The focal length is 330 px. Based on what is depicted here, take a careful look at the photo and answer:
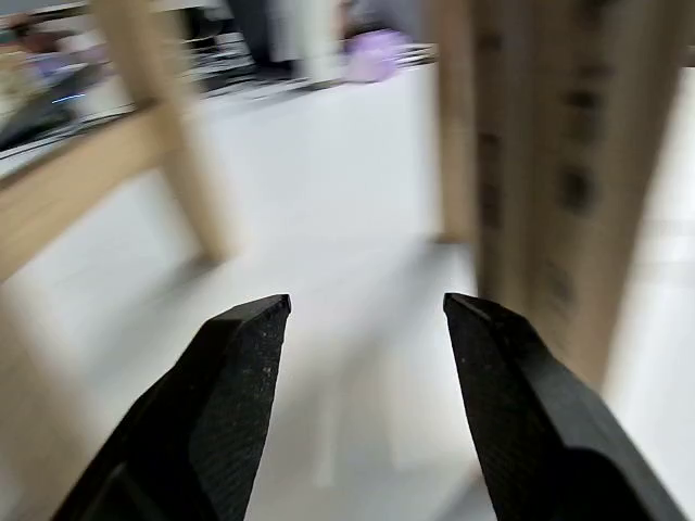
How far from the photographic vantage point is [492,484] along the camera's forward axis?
0.070 meters

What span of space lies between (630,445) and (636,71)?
7.1 centimetres

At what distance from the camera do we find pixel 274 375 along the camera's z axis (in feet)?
0.298

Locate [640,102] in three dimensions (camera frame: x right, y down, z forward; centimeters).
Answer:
(5.8, -3.7, 6.7)

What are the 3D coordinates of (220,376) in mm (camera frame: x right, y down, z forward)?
(-25, 18, 61)

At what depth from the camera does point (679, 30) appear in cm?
5.8

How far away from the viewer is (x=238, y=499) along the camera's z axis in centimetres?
6.8

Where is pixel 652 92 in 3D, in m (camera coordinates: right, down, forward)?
(0.060, -0.038, 0.065)

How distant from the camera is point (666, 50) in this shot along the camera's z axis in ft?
0.199

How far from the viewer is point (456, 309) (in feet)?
0.286

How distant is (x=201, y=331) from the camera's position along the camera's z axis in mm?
70

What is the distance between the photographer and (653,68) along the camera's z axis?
6.3 cm

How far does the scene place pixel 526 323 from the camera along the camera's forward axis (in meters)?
0.070
